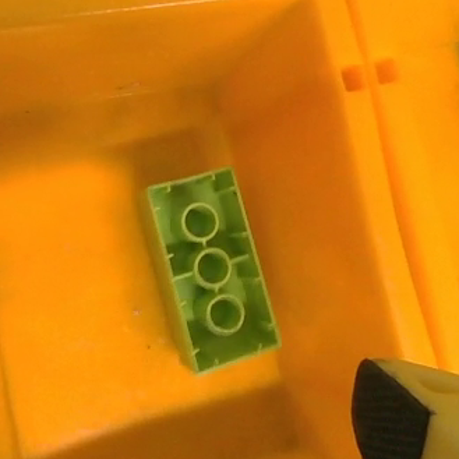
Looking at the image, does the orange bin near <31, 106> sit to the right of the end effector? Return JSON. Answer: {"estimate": false}
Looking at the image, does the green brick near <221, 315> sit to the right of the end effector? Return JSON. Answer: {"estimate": true}
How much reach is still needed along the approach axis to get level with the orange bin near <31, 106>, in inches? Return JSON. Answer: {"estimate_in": 4.4}
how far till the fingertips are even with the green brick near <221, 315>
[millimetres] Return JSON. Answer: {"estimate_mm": 77}
